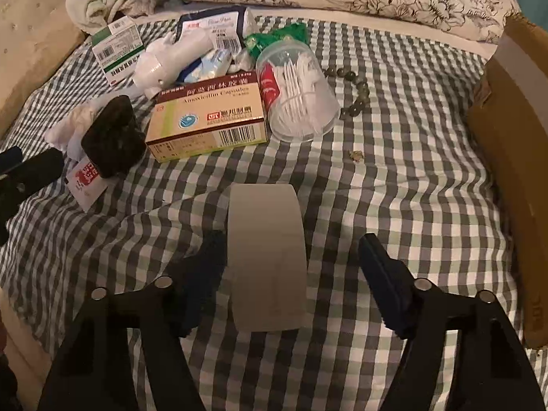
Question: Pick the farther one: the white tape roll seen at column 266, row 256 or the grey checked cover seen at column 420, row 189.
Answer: grey checked cover

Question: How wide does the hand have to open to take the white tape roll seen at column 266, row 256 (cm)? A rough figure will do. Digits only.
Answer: 3

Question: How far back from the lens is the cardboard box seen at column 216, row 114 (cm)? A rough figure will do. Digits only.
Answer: 19

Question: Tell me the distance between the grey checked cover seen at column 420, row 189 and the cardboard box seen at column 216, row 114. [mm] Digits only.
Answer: 178

